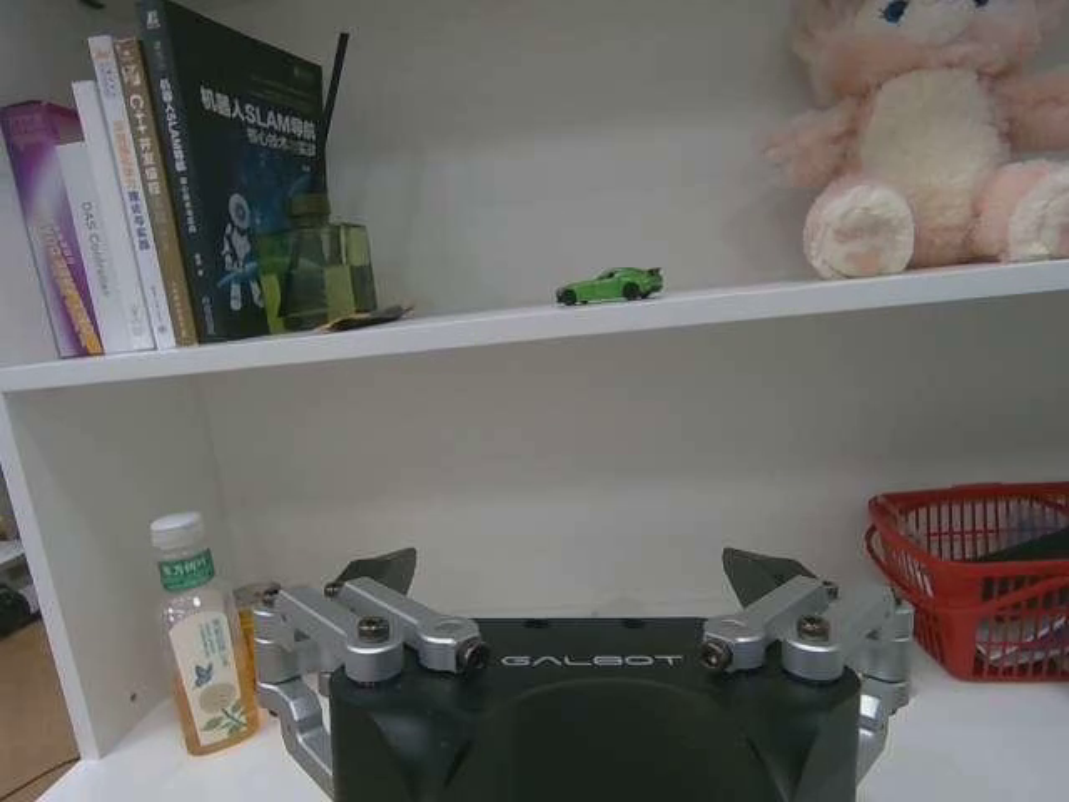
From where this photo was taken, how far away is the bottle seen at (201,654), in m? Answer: The camera is 0.545 metres from the bottle seen at (201,654).
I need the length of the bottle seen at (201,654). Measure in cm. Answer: Best guess, 20.8 centimetres.
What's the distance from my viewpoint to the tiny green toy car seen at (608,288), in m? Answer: Approximately 0.489 metres.
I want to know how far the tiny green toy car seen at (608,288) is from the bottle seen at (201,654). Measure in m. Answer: Looks like 0.449 metres.
